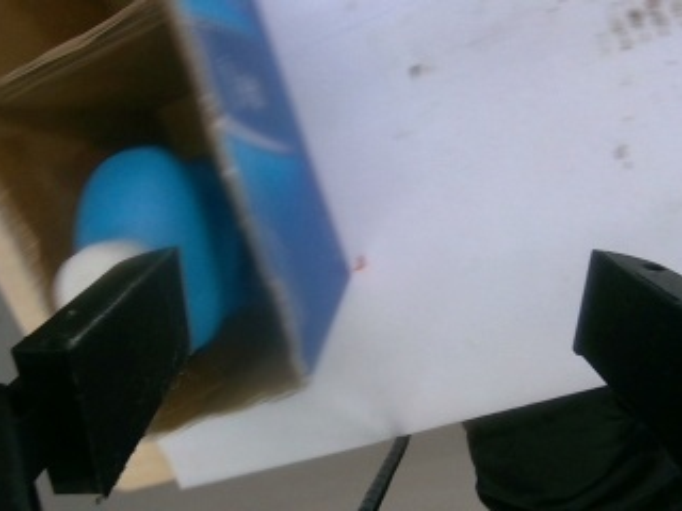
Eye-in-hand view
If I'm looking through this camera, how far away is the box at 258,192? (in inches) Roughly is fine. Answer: 7
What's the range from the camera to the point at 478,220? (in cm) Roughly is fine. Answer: 32
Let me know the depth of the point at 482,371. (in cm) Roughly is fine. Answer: 35
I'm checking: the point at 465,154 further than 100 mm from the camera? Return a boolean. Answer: true
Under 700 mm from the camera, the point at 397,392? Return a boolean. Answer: true
